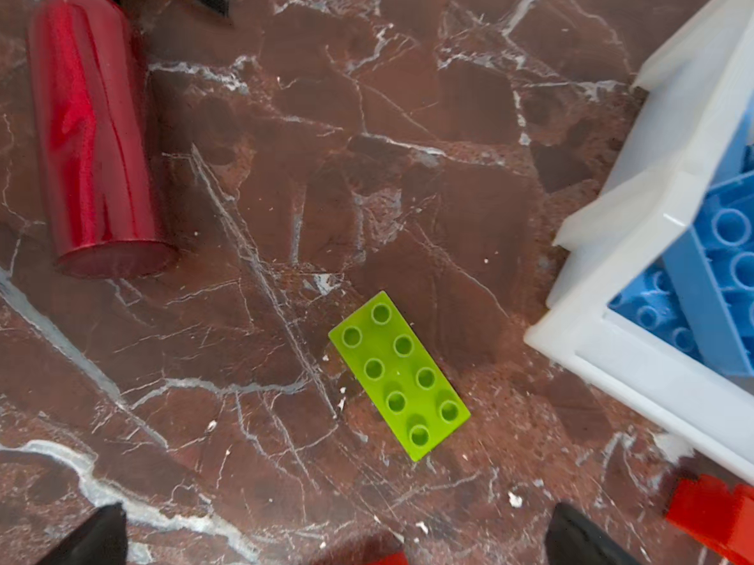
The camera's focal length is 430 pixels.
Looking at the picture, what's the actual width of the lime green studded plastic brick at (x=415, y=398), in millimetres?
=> It's about 31 millimetres across.
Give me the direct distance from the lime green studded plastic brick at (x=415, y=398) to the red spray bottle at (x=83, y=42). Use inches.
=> It's about 7.7 inches.
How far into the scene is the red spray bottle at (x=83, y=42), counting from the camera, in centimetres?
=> It's roughly 17.5 centimetres from the lens.
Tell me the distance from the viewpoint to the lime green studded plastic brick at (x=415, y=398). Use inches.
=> Somewhere near 7.3 inches.
